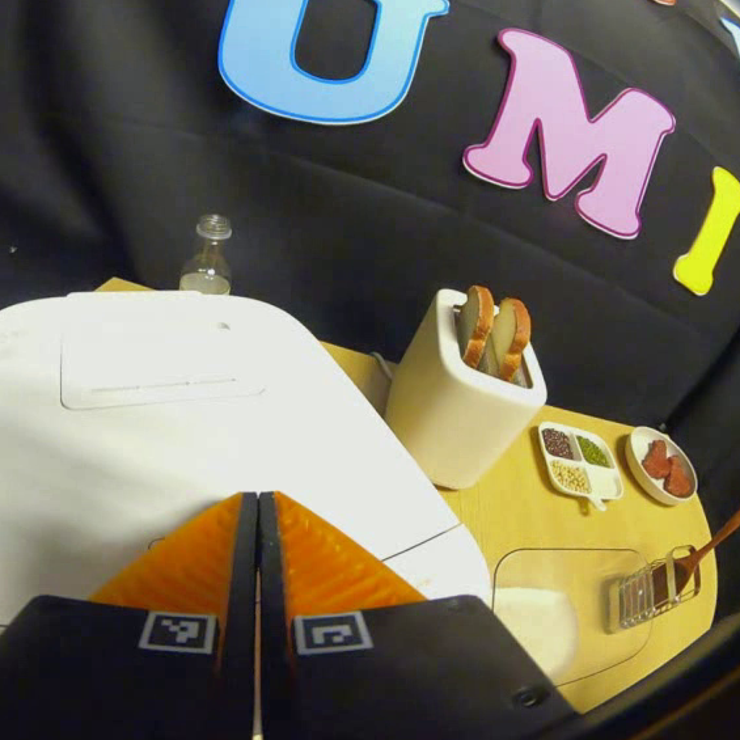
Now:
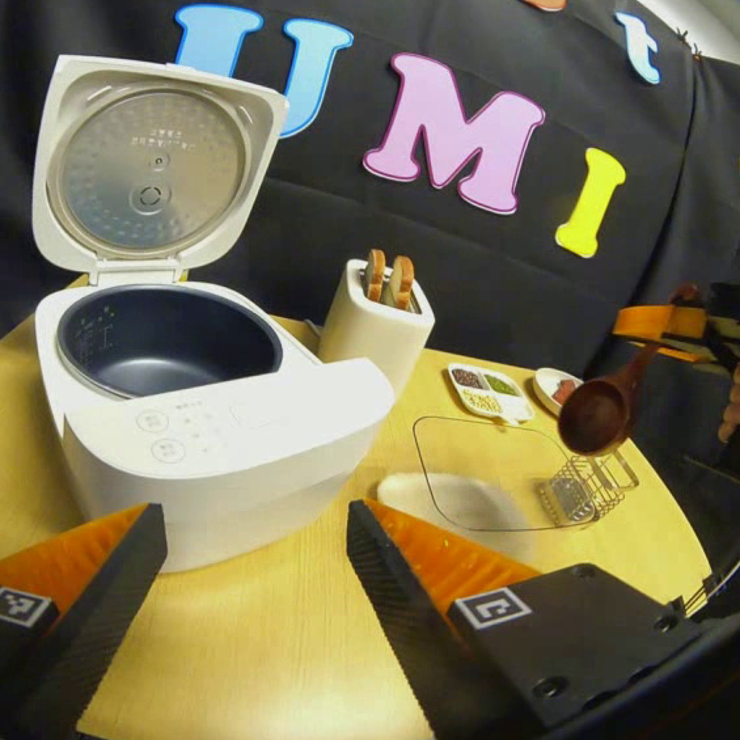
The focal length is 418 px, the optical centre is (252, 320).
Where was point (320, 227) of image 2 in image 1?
[402, 238]
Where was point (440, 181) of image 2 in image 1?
[556, 191]
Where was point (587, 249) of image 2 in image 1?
[702, 286]
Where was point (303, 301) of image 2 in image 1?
[373, 330]
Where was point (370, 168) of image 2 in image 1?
[470, 168]
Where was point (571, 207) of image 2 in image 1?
[693, 236]
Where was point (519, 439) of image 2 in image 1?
[600, 524]
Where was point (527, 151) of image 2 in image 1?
[655, 164]
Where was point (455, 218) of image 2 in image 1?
[567, 239]
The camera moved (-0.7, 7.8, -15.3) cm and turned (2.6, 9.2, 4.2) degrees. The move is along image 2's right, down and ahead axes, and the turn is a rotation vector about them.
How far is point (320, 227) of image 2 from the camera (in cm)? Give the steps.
Match in image 1: (402, 238)
Lens distortion: too large to triangulate
Depth by eye ~ 74.4 cm
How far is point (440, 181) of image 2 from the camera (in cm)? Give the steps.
Match in image 1: (556, 191)
Lens distortion: too large to triangulate
Depth by eye ~ 69.3 cm
